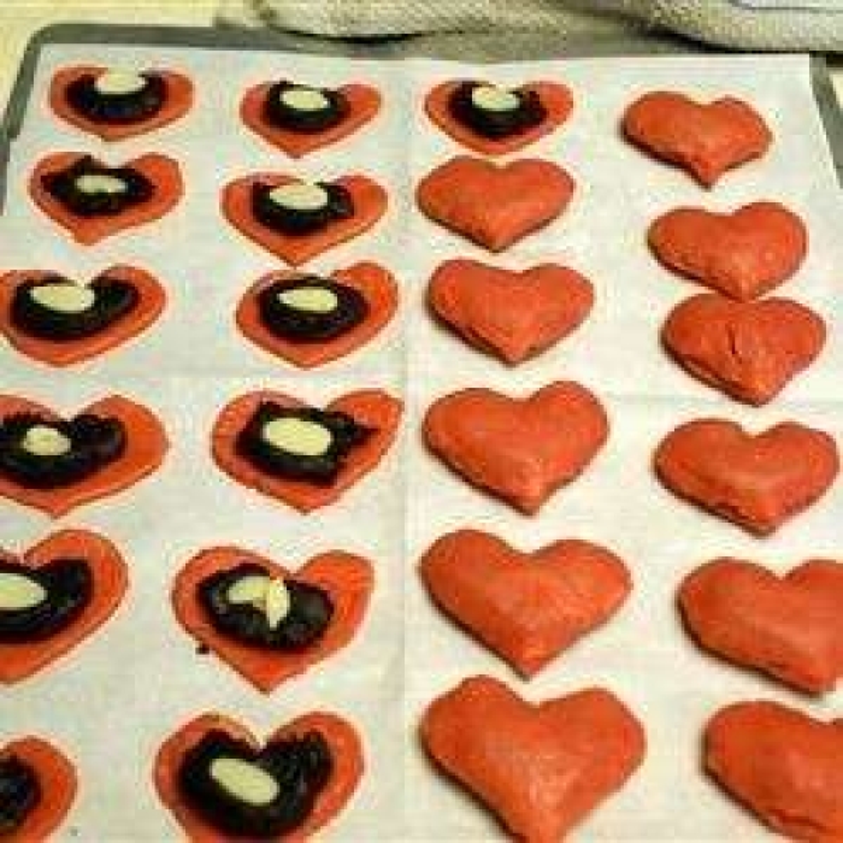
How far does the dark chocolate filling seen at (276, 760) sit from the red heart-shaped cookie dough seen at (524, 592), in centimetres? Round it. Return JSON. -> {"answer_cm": 9}
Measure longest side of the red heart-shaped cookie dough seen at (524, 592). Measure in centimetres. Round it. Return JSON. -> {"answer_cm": 6}
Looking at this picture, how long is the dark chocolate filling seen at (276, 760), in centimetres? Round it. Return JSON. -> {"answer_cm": 4}
